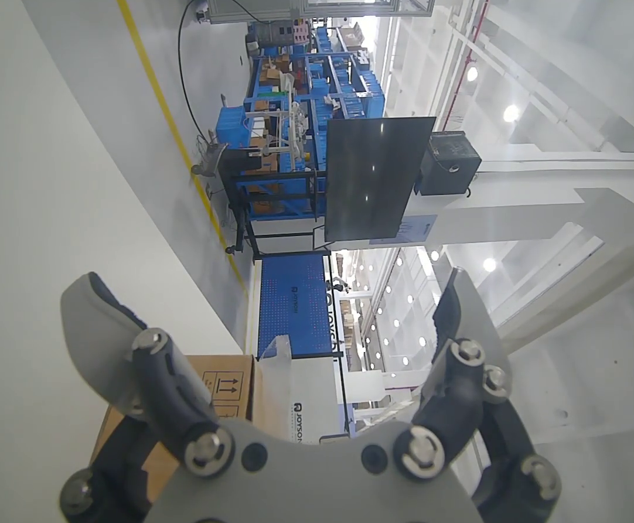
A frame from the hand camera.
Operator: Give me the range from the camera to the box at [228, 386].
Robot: 30 cm
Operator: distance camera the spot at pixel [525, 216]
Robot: 354 cm
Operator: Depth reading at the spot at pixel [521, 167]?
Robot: 355 cm
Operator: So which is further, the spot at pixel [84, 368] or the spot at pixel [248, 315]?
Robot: the spot at pixel [248, 315]
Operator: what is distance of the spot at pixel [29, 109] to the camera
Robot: 21 cm
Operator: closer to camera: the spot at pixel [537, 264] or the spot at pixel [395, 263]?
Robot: the spot at pixel [537, 264]
